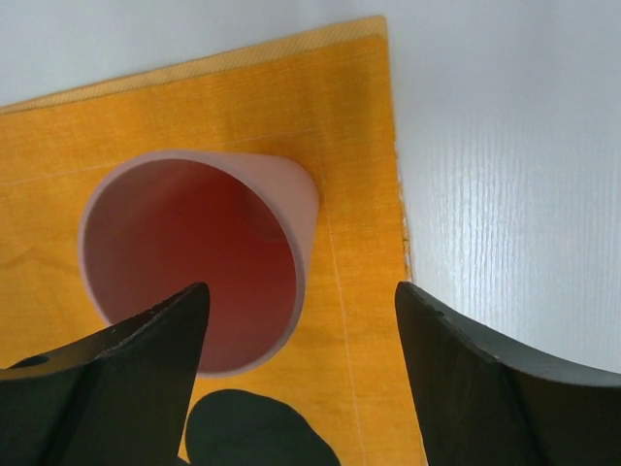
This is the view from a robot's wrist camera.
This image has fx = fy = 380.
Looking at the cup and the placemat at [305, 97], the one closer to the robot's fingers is the cup.
